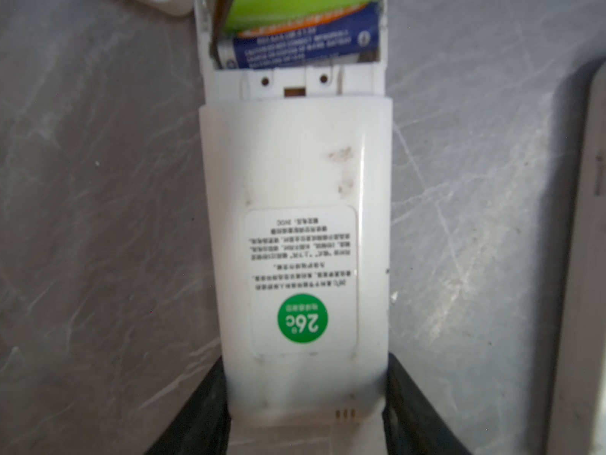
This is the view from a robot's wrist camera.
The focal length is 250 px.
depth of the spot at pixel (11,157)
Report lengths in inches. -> 4.2 inches from the camera.
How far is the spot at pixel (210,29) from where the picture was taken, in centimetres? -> That's 6.8 centimetres.
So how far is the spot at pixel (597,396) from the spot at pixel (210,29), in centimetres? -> ~14.5 centimetres
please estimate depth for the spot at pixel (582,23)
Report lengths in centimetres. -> It's about 6.8 centimetres away.
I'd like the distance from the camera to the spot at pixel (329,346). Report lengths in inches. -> Approximately 3.0 inches.
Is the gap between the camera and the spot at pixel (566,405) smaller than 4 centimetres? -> no
